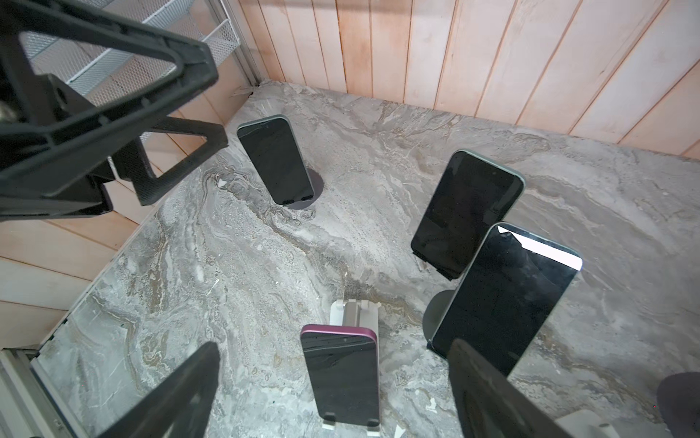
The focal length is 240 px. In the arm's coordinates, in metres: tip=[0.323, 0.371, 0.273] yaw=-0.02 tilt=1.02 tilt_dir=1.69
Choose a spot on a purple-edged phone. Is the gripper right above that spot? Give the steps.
Purple-edged phone: at (341, 354)
Spot straight below the gripper: (367, 362)
Offset right in the picture ≈ -0.024 m
Offset up in the picture ≈ 0.007 m
Picture right, in the arm's axes = (cos(yaw), sin(yaw)) = (cos(-0.02), sin(-0.02)) = (1.000, -0.020)
Picture up, in the arm's axes = (-sin(yaw), cos(yaw)) = (0.020, 1.000)
Move = offset right · picture right + offset up · picture up = -0.024 · (1.000, -0.020) + 0.007 · (0.020, 1.000) = (-0.024, 0.007) m
New position = tip + move = (0.323, 0.371) + (-0.024, 0.007) = (0.299, 0.378) m
Length of the move = √((-0.024)² + 0.007²) = 0.025 m
Lined up (within 0.02 m)? 0.025 ≥ 0.02, so no
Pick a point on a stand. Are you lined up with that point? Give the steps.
Stand: at (297, 207)
Spot straight below the gripper: (367, 362)
Offset right in the picture ≈ -0.120 m
Offset up in the picture ≈ 0.235 m
Picture right, in the arm's axes = (cos(yaw), sin(yaw)) = (cos(-0.02), sin(-0.02)) = (1.000, -0.020)
Picture up, in the arm's axes = (-sin(yaw), cos(yaw)) = (0.020, 1.000)
Move = offset right · picture right + offset up · picture up = -0.120 · (1.000, -0.020) + 0.235 · (0.020, 1.000) = (-0.115, 0.237) m
New position = tip + move = (0.323, 0.371) + (-0.115, 0.237) = (0.208, 0.608) m
Length of the move = √((-0.115)² + 0.237²) = 0.263 m
Lined up (within 0.02 m)? 0.263 ≥ 0.02, so no
